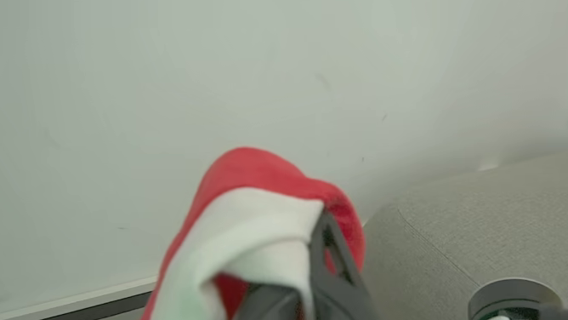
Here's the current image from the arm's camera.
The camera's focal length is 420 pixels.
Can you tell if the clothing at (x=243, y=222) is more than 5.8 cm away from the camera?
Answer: Yes.
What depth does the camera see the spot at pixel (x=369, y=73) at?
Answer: 78.5 cm.
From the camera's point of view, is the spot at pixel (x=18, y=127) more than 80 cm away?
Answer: No.
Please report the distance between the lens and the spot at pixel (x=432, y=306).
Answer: 52.6 cm.
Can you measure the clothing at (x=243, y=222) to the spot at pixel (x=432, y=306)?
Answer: 50.6 cm.
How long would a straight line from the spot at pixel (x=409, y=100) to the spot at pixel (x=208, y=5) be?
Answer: 46.5 cm.
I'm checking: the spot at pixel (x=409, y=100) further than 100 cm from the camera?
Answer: No.
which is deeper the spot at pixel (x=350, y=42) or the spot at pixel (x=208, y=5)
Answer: The spot at pixel (x=350, y=42).
